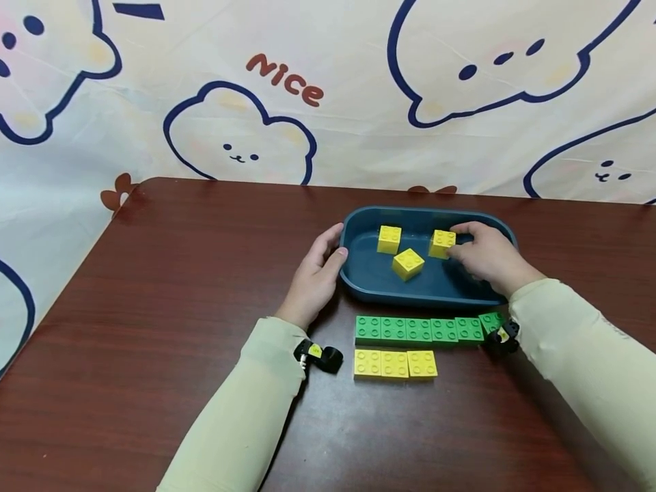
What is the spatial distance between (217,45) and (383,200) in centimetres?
36.6

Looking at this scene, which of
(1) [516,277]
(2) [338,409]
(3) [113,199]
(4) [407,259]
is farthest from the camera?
(3) [113,199]

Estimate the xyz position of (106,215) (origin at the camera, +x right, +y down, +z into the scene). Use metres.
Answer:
(-0.386, -0.059, 0.572)

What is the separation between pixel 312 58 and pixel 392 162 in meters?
0.22

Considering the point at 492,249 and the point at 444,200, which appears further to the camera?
the point at 444,200

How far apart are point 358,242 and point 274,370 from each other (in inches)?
9.85

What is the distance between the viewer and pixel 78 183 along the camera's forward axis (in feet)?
1.65

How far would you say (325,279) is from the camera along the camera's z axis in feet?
1.37

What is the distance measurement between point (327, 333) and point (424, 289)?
6.26 inches

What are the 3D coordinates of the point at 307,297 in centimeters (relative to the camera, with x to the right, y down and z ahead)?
(-2.6, 7.1, 40.6)

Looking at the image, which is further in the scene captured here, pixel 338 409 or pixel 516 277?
pixel 338 409

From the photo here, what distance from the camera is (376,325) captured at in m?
0.42

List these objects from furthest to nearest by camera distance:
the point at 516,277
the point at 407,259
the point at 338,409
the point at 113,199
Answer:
the point at 113,199, the point at 407,259, the point at 338,409, the point at 516,277

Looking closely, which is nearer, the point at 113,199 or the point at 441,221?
the point at 441,221

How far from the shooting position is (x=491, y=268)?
0.39 m

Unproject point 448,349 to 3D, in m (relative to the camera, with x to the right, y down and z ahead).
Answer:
(0.161, 0.154, 0.435)

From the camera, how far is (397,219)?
0.53 metres

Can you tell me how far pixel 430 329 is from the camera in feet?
1.35

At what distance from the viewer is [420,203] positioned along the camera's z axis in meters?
0.60

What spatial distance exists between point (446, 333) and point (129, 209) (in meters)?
0.58

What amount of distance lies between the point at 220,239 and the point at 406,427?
41.0cm

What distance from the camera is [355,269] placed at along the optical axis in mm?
501

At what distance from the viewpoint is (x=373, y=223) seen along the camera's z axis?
53.0 centimetres
